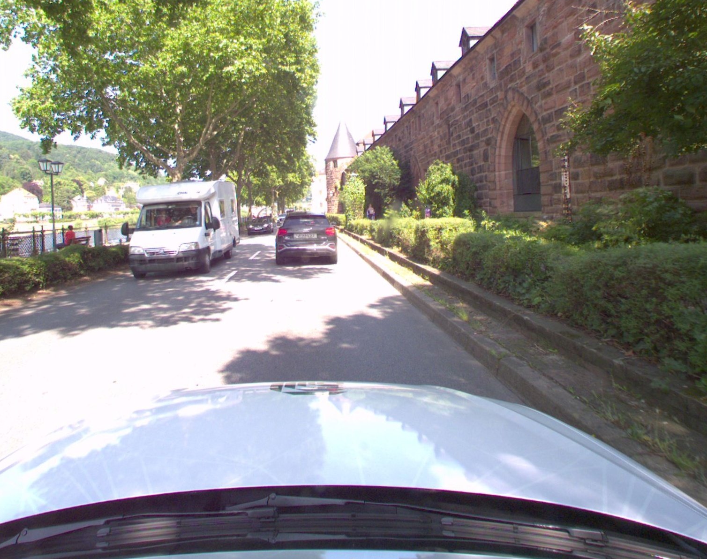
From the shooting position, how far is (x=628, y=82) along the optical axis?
243 inches

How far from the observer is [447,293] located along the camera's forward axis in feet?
24.3

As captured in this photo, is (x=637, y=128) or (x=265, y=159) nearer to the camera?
(x=637, y=128)

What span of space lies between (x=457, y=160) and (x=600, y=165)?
11.9m

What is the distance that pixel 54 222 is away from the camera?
16123 mm

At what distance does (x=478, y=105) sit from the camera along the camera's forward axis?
73.3ft

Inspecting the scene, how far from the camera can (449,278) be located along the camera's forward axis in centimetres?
762

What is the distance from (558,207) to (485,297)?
40.5 ft

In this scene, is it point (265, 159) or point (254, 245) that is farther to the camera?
point (265, 159)

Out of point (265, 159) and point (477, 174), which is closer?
point (477, 174)

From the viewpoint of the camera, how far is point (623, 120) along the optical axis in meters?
8.34

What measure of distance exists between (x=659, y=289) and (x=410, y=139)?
3432cm

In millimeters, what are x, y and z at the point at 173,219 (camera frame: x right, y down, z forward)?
(-5400, -1741, 12885)

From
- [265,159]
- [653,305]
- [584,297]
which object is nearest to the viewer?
[653,305]

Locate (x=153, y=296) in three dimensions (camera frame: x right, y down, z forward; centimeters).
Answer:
(-394, 32, 859)

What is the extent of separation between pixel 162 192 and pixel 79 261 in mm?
2794

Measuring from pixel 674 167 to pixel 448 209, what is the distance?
11.3 meters

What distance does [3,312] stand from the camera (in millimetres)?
7697

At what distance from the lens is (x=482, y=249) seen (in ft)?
22.7

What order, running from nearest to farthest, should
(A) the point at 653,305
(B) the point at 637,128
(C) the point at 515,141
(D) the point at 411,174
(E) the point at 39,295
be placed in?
(A) the point at 653,305 < (B) the point at 637,128 < (E) the point at 39,295 < (C) the point at 515,141 < (D) the point at 411,174

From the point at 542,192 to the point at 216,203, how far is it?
11.9m

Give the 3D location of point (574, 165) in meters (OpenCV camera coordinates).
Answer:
(7.14, -3.76, 15.50)

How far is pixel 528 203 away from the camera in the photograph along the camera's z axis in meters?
19.9
